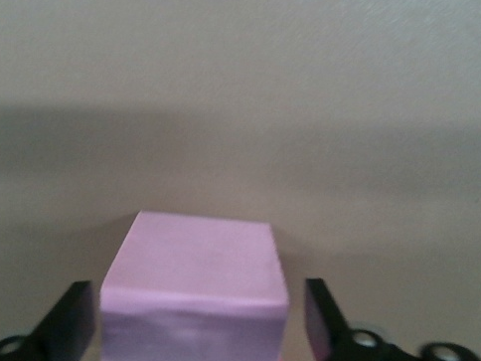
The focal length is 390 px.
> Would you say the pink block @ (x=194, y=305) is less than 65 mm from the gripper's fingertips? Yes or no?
yes
